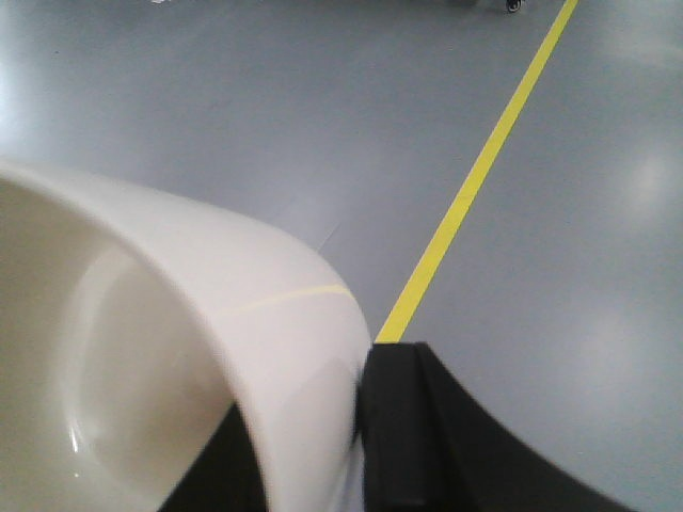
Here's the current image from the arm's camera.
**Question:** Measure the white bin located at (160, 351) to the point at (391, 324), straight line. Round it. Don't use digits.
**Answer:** one hundred nineteen centimetres

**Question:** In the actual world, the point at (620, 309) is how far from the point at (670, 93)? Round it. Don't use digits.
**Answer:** one hundred seven centimetres

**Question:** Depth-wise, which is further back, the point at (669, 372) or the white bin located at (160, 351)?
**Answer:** the point at (669, 372)

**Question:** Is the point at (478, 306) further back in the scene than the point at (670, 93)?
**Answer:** no

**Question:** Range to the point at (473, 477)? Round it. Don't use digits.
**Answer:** seven centimetres

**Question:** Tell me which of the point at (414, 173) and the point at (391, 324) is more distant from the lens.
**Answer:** the point at (414, 173)

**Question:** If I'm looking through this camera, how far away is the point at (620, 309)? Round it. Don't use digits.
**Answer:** one hundred thirty centimetres

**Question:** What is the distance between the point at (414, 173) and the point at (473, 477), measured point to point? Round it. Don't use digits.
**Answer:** one hundred sixty-seven centimetres

